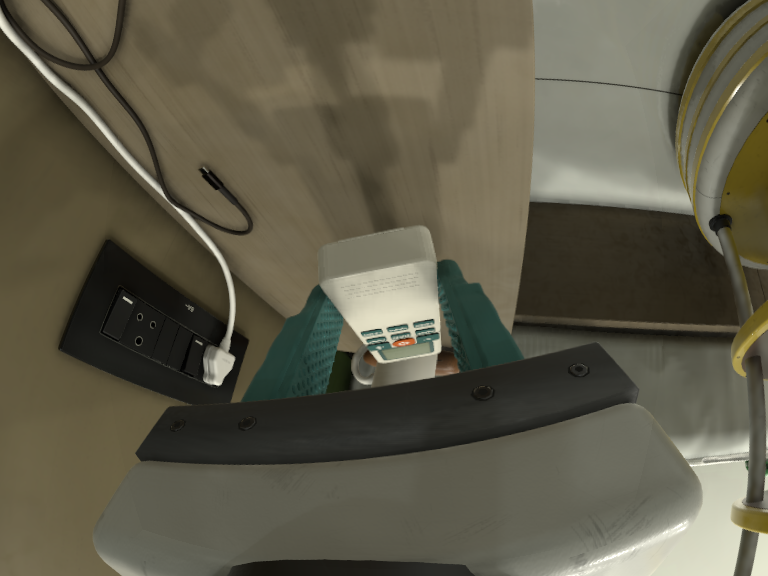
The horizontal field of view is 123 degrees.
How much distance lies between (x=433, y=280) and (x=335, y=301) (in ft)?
0.154

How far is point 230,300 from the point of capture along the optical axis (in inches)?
15.86

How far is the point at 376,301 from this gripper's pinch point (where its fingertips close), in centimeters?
1.3

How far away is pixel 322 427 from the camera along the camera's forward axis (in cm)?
6.6

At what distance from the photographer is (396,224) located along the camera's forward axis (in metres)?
0.283

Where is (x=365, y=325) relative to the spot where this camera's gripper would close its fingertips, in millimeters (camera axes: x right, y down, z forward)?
(-12, 19, 16)

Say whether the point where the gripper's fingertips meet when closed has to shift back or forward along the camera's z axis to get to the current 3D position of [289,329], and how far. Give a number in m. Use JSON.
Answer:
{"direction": "back", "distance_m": 0.047}

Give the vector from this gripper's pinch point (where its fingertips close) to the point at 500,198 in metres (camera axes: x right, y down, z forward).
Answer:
(0.078, -0.063, 0.044)

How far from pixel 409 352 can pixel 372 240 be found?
0.133 m

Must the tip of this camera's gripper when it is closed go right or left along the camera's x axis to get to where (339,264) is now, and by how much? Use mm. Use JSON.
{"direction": "left", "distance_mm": 21}

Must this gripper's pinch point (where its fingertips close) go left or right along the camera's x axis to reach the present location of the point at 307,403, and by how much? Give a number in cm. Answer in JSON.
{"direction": "left", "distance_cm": 1.9}

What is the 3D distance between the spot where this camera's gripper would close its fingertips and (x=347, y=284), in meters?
0.036

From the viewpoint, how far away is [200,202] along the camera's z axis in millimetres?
303

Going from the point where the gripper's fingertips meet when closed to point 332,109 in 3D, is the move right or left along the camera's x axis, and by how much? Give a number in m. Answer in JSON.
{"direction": "left", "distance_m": 0.032}

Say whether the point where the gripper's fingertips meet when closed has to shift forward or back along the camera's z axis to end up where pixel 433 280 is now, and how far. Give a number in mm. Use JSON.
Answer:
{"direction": "back", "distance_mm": 24}

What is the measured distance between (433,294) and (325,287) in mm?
55

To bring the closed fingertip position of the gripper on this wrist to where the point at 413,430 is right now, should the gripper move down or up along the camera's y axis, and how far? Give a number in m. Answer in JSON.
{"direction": "down", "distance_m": 0.023}

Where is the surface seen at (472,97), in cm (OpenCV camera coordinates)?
(4.6, -10.0, 16.5)

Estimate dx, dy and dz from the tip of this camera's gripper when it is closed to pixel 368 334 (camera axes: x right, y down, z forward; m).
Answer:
(-0.011, 0.025, 0.027)

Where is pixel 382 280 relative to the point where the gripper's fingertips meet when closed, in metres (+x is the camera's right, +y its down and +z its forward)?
(-0.002, -0.006, -0.031)
